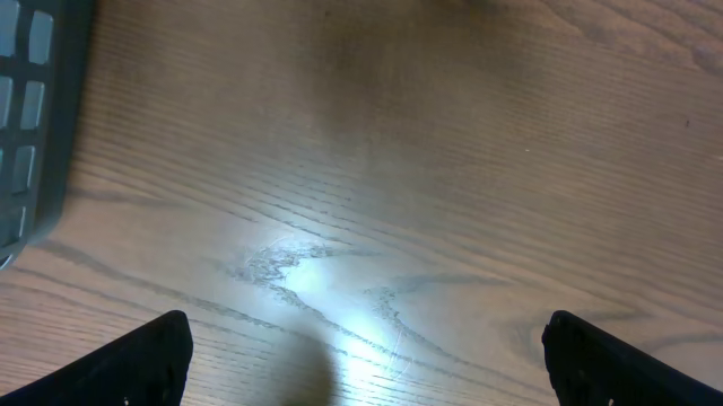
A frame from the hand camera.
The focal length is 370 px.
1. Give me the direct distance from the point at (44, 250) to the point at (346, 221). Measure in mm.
roughly 213 mm
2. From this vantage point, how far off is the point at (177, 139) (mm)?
roughly 247 mm
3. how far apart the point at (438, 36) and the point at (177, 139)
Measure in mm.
roughly 188 mm
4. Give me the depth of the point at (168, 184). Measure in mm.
roughly 251 mm
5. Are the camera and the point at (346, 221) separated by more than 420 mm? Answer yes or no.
no
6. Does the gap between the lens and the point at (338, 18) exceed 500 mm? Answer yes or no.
no
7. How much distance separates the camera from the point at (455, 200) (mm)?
roughly 262 mm
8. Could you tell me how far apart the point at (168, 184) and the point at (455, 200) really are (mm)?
roughly 200 mm
